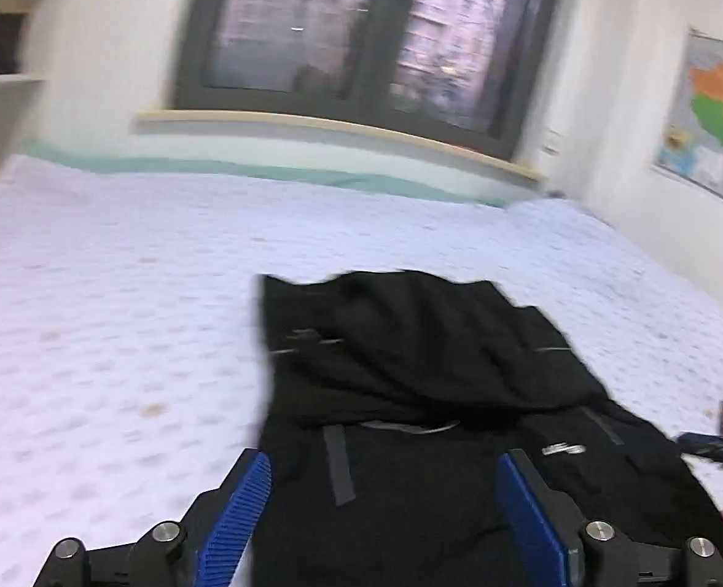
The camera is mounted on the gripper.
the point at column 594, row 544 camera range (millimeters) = 54
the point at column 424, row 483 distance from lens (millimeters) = 237
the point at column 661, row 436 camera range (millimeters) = 340
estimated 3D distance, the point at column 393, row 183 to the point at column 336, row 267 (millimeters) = 566
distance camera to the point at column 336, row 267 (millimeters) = 693
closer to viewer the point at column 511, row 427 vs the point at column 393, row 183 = point at column 511, row 427
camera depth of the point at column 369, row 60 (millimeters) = 1083
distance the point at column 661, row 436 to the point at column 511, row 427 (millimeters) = 249
